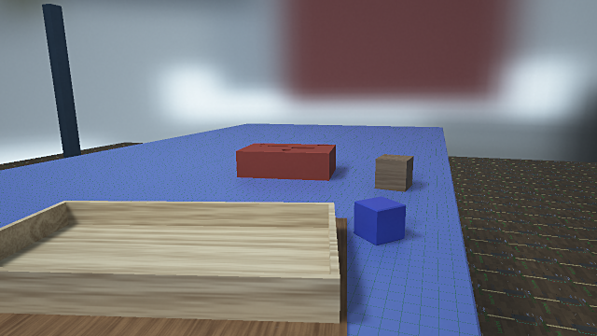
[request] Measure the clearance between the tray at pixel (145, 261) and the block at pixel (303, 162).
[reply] around 236 mm
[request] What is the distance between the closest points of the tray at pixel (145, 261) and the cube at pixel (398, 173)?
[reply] around 198 mm
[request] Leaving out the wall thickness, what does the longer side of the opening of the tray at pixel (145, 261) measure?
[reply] around 291 mm
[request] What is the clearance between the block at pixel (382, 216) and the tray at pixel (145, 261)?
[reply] around 21 mm
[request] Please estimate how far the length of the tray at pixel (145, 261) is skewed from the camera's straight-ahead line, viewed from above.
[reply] around 86°
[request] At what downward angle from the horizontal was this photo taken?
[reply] around 12°
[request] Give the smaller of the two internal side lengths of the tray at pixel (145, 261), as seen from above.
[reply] around 153 mm
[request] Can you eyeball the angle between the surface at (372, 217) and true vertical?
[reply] around 0°
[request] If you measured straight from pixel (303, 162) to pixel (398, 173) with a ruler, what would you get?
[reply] around 163 mm
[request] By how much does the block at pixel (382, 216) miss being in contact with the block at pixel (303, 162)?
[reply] around 226 mm
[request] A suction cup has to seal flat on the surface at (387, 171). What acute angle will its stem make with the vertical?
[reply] around 90°
